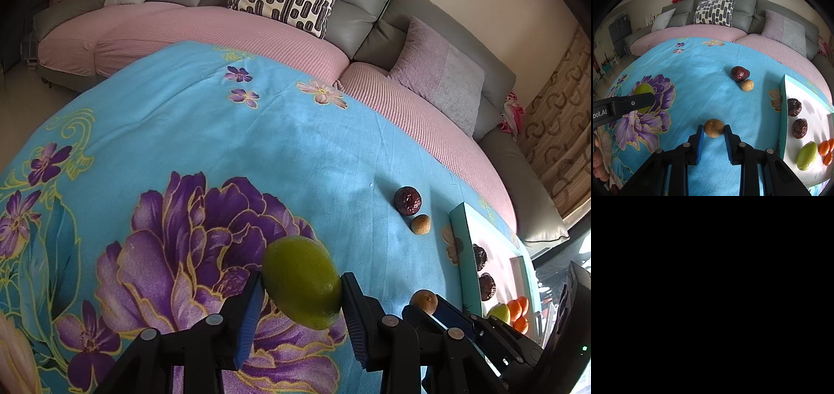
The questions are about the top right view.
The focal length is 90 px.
Operator: What's farther from the viewpoint: the small round brown fruit at [714, 131] or the dark red wrinkled fruit at [740, 74]?
Robot: The dark red wrinkled fruit, I'd say.
Operator: the small round brown fruit at [714, 131] how wide
I need it in centimetres.
Robot: My estimate is 2.5cm.
Operator: Tell me the distance from the viewpoint to the small tan fruit at [747, 85]. I need it in centimetres.
Robot: 15.8cm from the camera.
Operator: What distance separates the dark red wrinkled fruit at [740, 74] from the small tan fruit at [747, 85] (centimetres)?
Robot: About 2.8cm apart.
Operator: From the teal-walled tray at [782, 105], how far is the small round brown fruit at [714, 131] (centimetres)?
Robot: Around 13.0cm.
